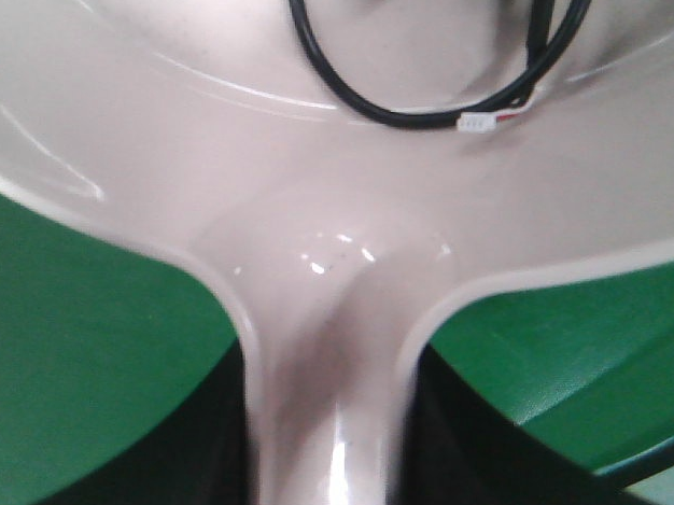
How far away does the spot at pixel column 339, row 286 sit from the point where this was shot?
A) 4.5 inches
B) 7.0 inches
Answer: A
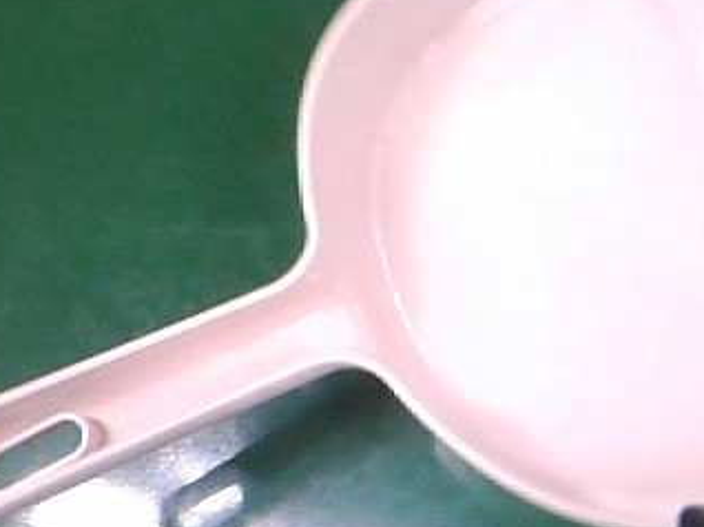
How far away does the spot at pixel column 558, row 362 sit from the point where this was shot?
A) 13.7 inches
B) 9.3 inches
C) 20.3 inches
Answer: A
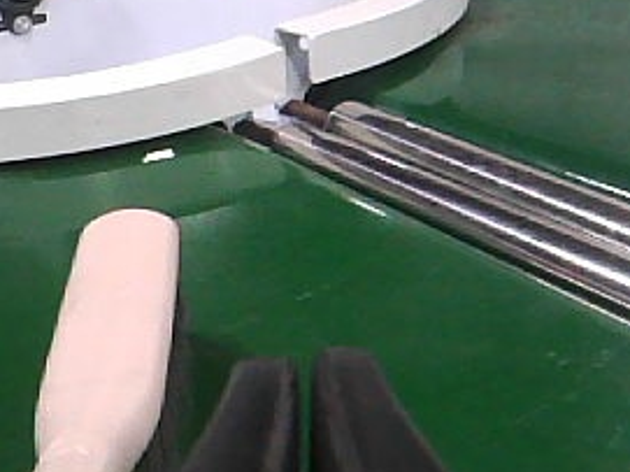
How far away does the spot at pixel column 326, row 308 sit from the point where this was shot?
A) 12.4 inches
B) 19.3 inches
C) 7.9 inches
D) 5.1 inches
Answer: B
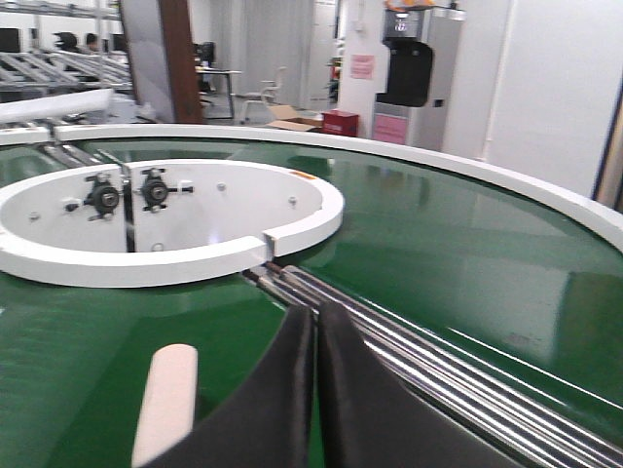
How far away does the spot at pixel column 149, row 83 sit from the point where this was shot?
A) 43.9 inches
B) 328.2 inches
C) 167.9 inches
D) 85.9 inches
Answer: D
